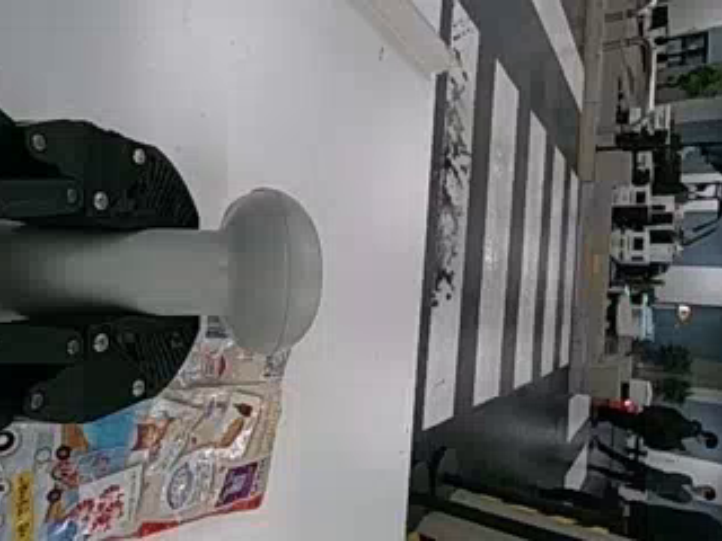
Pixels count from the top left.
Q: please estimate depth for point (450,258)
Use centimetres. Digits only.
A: 266
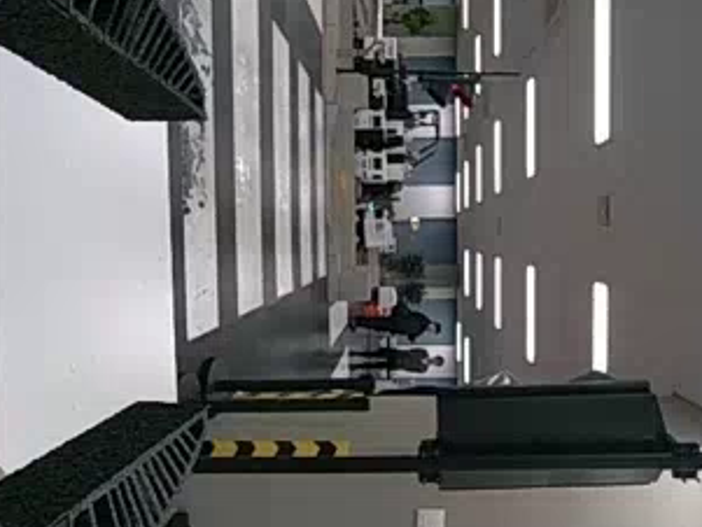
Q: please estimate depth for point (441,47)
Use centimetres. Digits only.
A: 1252
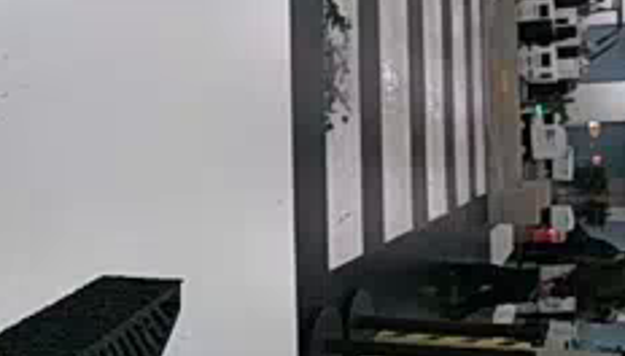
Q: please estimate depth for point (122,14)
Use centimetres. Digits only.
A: 49
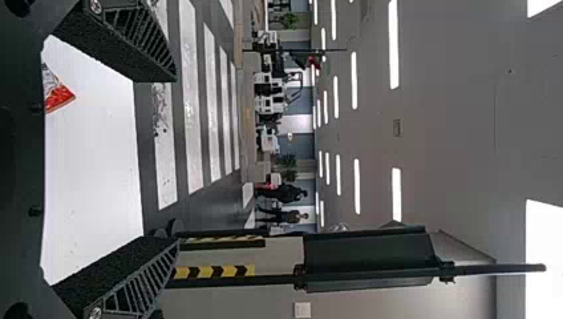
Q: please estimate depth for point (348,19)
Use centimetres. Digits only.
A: 677
